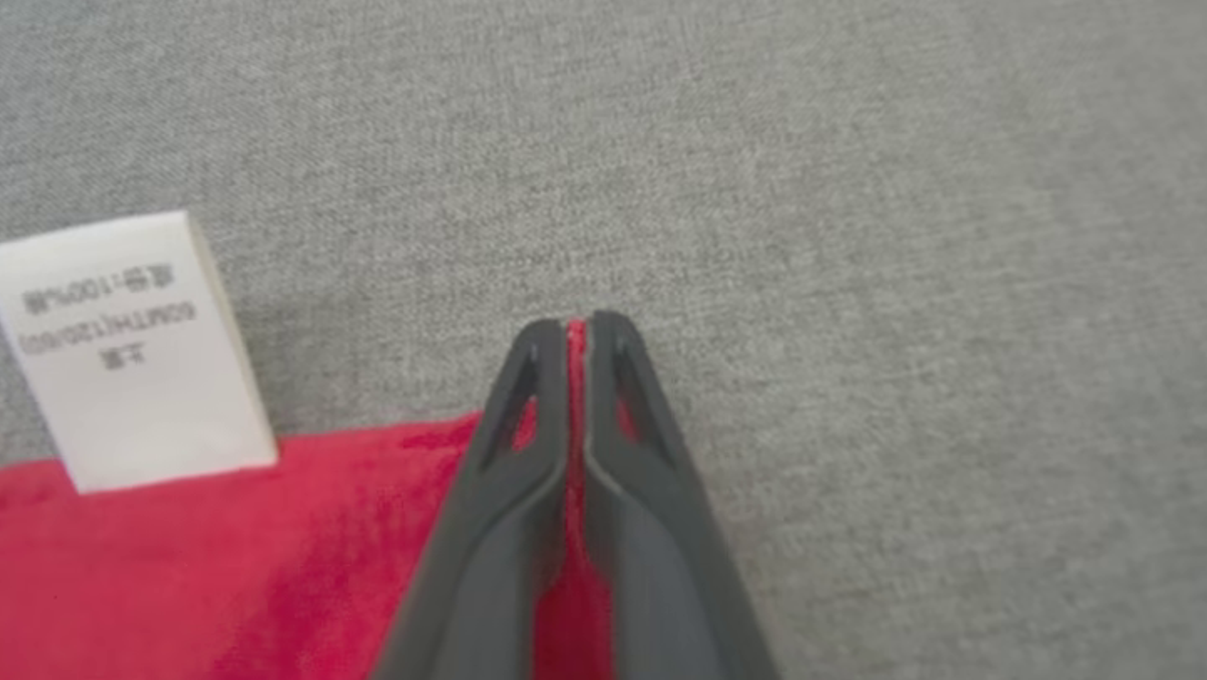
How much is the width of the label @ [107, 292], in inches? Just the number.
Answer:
1.0
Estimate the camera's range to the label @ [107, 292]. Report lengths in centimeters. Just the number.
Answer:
8.6
